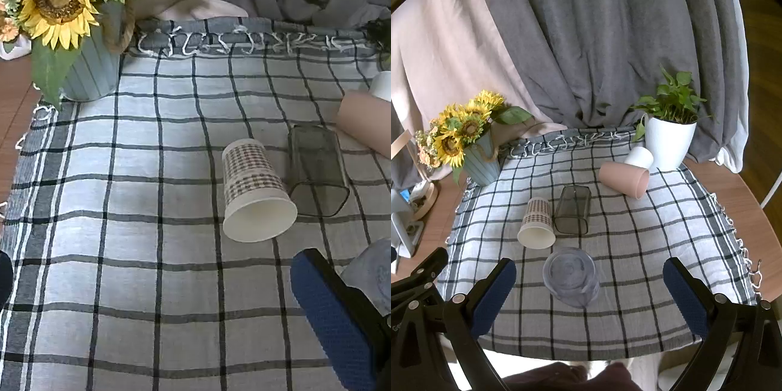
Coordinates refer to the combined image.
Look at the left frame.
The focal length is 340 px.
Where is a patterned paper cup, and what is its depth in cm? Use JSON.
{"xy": [255, 192], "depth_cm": 29.8}
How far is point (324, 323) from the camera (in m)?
0.079
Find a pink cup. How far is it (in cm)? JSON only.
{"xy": [377, 122], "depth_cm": 36.5}
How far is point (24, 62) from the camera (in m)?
0.625
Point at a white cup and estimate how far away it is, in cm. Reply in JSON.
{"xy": [390, 86], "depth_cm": 39.9}
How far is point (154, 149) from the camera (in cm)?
43.1
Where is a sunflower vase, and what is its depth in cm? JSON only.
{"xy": [89, 67], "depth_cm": 45.6}
